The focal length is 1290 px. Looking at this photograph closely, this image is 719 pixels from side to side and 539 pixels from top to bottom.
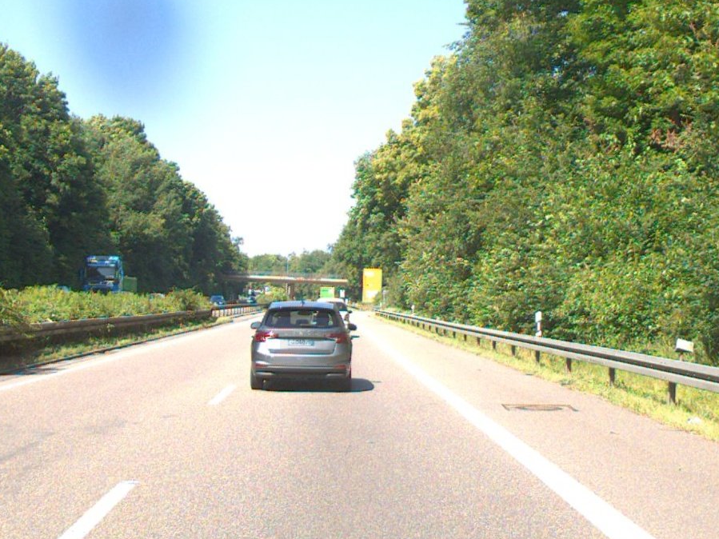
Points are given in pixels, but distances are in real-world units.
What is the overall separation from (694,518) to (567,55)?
130 feet

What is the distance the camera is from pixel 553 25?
4835 cm

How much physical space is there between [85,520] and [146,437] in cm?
523

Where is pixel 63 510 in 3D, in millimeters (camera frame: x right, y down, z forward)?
(-2123, 1649, 9236)

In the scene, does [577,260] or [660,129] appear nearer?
[577,260]

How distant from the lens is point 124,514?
30.1ft

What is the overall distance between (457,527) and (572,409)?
10282 mm

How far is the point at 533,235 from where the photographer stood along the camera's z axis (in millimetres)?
39292

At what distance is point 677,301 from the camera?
23.7 metres

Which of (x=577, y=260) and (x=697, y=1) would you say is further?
(x=577, y=260)

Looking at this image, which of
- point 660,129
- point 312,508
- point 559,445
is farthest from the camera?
point 660,129

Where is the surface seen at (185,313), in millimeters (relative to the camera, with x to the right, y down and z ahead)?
(-8362, 2019, 62363)

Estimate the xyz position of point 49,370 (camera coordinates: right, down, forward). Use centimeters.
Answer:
(-650, 201, 2704)

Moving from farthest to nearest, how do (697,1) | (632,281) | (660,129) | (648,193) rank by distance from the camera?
(660,129), (648,193), (632,281), (697,1)

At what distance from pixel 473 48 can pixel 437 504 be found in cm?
5725

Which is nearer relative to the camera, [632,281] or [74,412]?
[74,412]

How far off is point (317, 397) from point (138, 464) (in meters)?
8.57

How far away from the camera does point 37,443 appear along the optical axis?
44.4 feet

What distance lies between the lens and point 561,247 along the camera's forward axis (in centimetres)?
3518

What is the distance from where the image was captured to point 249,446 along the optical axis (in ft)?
44.0

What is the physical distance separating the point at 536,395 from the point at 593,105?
2322 cm

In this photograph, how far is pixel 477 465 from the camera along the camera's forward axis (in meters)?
12.1

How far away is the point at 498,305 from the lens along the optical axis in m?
42.4
